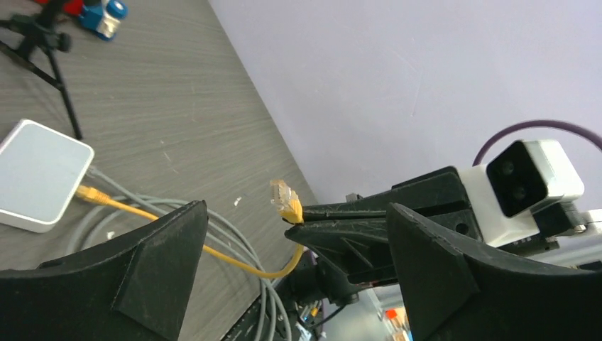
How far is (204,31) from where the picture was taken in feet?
2.376

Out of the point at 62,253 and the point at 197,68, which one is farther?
the point at 197,68

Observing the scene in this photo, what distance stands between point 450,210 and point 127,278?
0.629ft

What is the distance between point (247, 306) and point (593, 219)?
429 millimetres

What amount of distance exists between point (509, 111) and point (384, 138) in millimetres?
263

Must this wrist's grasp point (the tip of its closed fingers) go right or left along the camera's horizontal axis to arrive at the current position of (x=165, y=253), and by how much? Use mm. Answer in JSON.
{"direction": "left", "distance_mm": 44}

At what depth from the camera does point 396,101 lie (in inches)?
28.23

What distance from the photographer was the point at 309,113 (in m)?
0.798

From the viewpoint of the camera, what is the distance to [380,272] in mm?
223

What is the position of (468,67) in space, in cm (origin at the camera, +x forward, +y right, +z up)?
(64.9, 35.9, 22.5)

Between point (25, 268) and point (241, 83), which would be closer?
point (25, 268)

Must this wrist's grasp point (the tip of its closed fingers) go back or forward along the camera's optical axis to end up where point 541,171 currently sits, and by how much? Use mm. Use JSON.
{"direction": "forward", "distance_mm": 27}

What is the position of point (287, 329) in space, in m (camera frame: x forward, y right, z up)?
(0.496, -0.021, -0.254)

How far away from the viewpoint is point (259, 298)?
1.646 ft

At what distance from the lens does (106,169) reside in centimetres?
38.5

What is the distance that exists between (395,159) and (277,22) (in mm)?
455

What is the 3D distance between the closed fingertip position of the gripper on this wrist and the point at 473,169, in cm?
14.3

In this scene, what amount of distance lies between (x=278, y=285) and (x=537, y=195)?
17.60 inches

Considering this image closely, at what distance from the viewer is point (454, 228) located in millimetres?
196

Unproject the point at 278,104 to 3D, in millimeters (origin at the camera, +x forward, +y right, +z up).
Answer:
(822, -59, 183)

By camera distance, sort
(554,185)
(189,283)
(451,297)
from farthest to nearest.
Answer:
1. (554,185)
2. (189,283)
3. (451,297)

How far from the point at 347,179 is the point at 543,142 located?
0.624m

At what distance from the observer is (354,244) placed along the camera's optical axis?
209 mm

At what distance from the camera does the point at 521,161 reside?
0.616 feet

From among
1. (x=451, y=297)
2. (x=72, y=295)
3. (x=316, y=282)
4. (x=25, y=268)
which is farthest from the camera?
(x=316, y=282)

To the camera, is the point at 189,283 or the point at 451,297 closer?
the point at 451,297

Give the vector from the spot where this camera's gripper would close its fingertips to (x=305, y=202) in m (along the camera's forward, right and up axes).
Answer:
(0.617, 0.014, -0.057)
